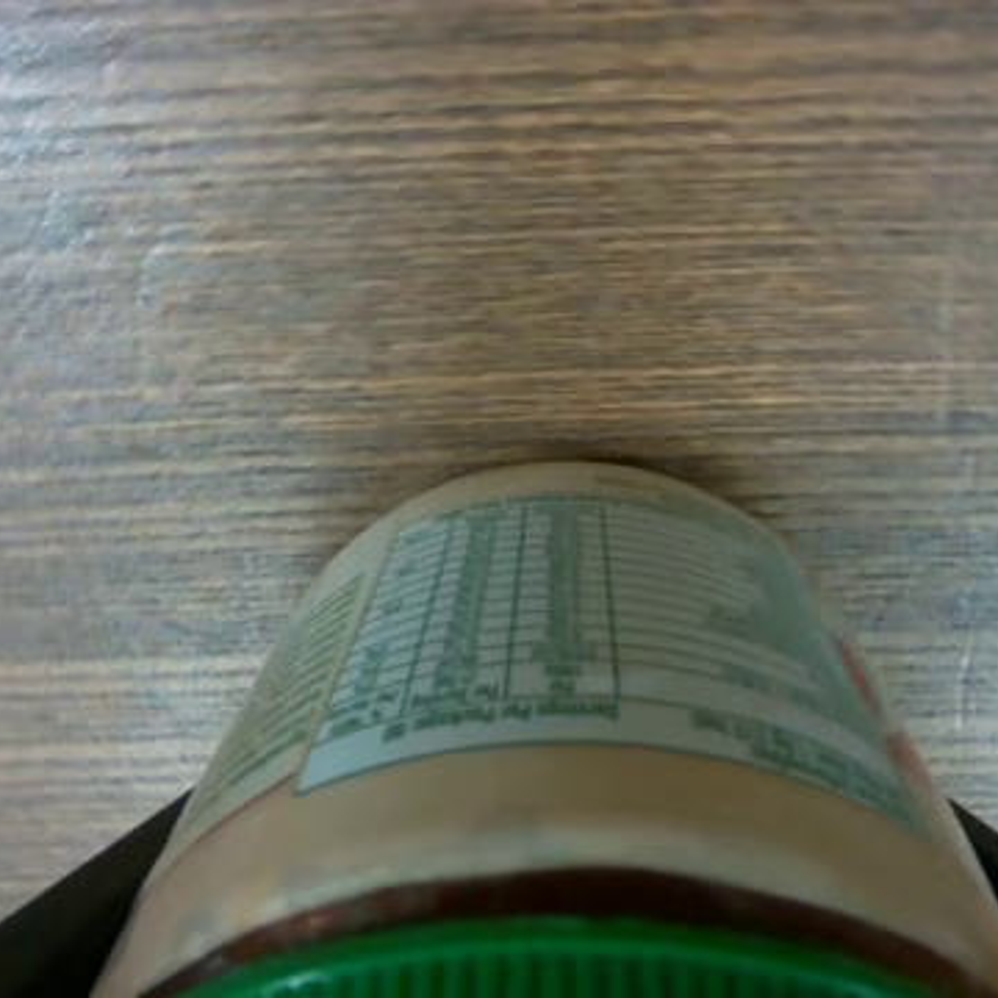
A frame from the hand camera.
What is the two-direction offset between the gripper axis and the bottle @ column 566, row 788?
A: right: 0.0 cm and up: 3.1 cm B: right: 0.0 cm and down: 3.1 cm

A: right: 0.0 cm and up: 3.1 cm

